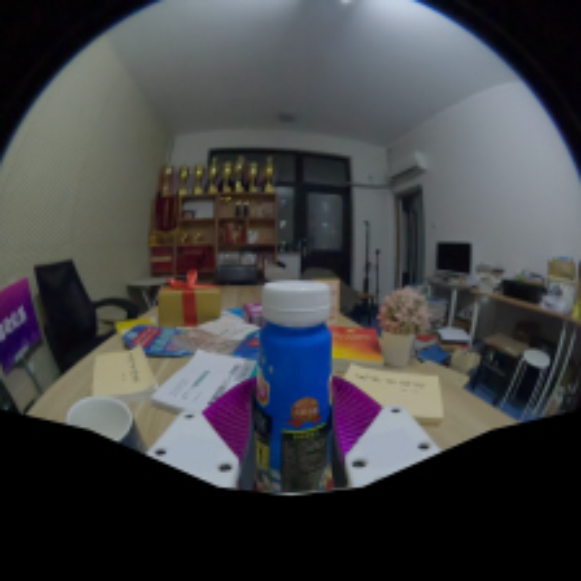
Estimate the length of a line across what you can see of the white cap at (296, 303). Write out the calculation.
True size ≈ 3.0 cm
Endpoints: (263, 303), (330, 303)
Size in the image = 330 - 263 = 67 px
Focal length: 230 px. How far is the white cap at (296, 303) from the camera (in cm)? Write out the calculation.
Distance from the camera = focal length · true size / size in the image = 230 · 3.0 / 67 = 10.3 cm
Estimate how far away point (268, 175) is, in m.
2.975
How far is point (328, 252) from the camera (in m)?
3.653
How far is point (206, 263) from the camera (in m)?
3.024
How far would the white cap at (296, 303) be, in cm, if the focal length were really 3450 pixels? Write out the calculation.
Distance from the camera = focal length · true size / size in the image = 3450 · 3.0 / 67 = 154.5 cm
